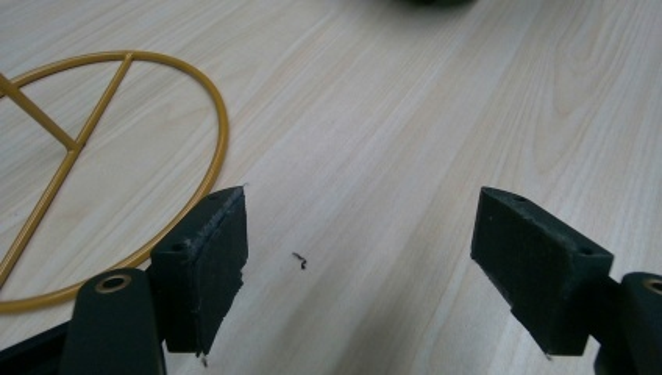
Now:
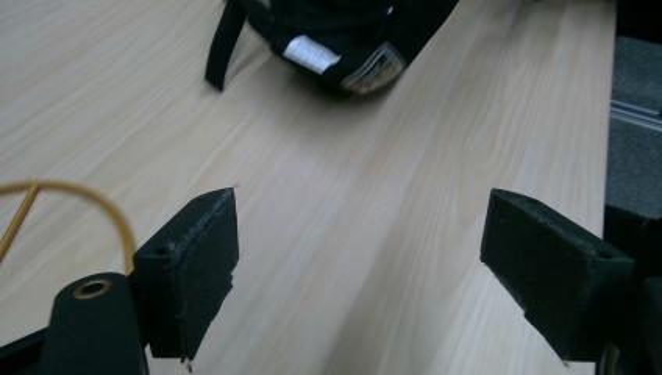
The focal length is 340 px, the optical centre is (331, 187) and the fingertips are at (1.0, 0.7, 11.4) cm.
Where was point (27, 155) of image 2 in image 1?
[120, 31]
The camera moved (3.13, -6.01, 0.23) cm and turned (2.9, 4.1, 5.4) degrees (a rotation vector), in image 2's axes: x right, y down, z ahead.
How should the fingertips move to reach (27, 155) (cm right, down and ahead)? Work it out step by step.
In image 1: (120, 31)
Lens distortion: small
With the camera's turn undone = (120, 31) rotated by (-2.9, -4.1, -5.4) degrees = (76, 66)
Parallax in y = 66 - 155 = -89 px
Pixels from centre = 66 - 187 = -121 px
Depth = (focal length · move down - pixels from centre · move ahead) / parallax = (340 · (-6.01) - (-121) · 0.23) / (-89) = (-2043.4 - (-27.83)) / (-89) = -2015.57 / (-89) = 22.6 cm
Right of the camera ≈ -20.4 cm
Down from the camera ≈ -2.2 cm
Offset = (right, down, depth) - fingertips = (-20.4, -2.2, 22.6) - (1.0, 0.7, 11.4) = (-21.4, -2.9, 11.2) cm
Between the fingers? no
